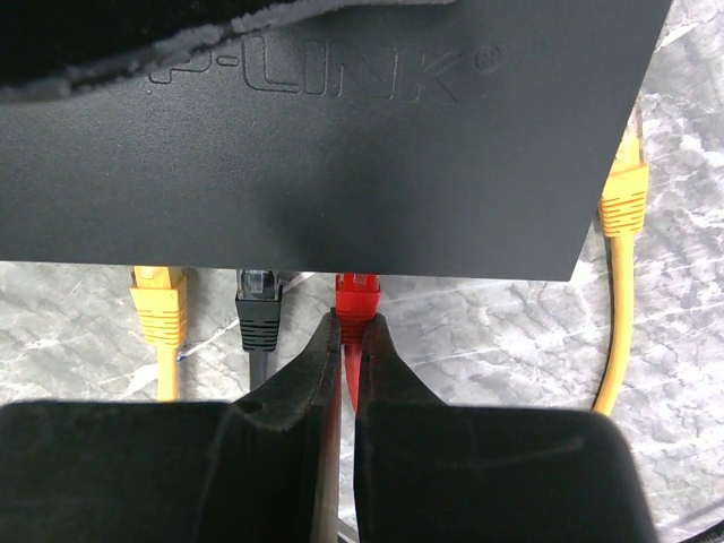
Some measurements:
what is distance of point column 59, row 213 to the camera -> 10.0cm
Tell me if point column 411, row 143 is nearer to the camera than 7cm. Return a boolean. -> false
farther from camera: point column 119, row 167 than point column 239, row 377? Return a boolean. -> false
